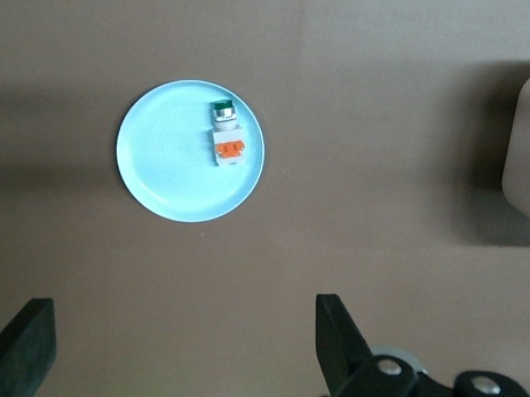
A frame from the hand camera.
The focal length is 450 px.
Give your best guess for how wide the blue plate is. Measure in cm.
Looks like 18.6 cm.
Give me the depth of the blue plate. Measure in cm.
The camera is 56.6 cm from the blue plate.
